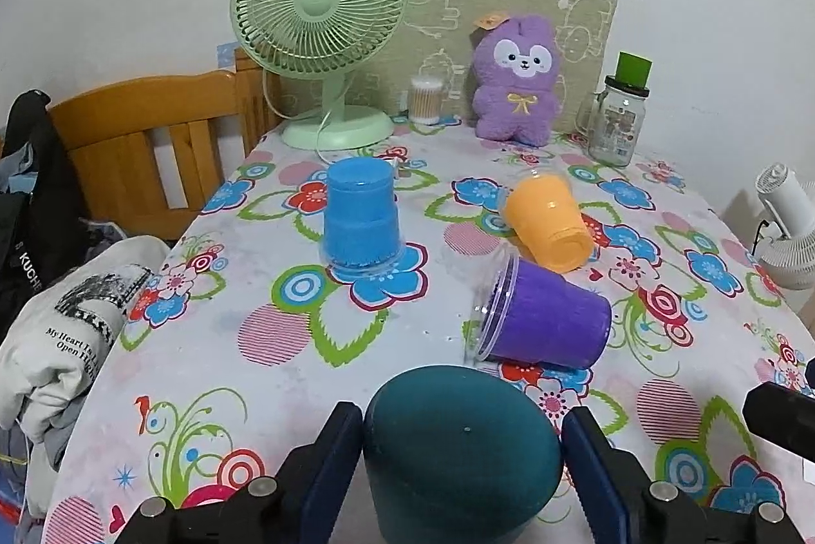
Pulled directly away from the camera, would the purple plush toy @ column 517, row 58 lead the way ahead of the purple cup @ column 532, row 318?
yes
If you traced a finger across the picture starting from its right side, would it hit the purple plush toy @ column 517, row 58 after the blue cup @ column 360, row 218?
no
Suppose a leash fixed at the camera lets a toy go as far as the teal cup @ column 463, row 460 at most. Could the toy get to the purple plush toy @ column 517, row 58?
no
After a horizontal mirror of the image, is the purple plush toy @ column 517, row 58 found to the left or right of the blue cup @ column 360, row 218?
left
